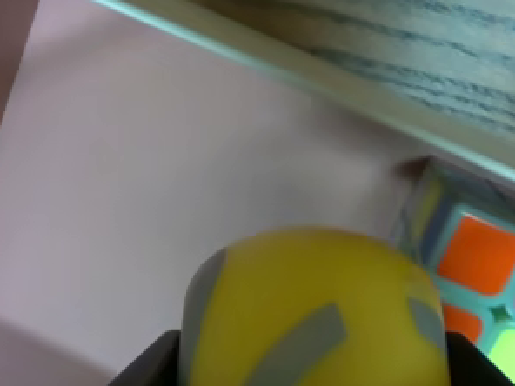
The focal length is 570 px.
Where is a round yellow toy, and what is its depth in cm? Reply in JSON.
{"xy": [317, 378], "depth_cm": 7.6}
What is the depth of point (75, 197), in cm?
18.9
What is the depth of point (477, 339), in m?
0.125
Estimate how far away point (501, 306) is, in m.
0.123
